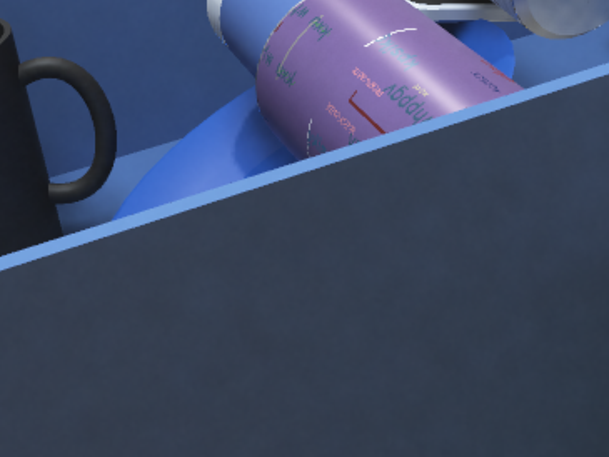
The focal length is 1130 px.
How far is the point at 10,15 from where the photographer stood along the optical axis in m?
0.581

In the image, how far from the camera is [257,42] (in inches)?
18.23

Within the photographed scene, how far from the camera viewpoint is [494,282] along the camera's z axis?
25.4cm

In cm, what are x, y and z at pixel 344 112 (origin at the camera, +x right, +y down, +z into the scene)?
(1.2, -3.5, 34.0)

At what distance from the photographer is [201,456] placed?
0.780 feet

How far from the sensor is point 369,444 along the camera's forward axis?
258mm

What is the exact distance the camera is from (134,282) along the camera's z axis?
21.4 cm

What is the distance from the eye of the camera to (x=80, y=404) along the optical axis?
220 millimetres

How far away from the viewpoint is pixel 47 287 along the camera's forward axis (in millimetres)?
207

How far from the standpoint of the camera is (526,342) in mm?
267

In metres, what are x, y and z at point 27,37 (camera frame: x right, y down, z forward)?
(-0.143, -0.099, 0.589)
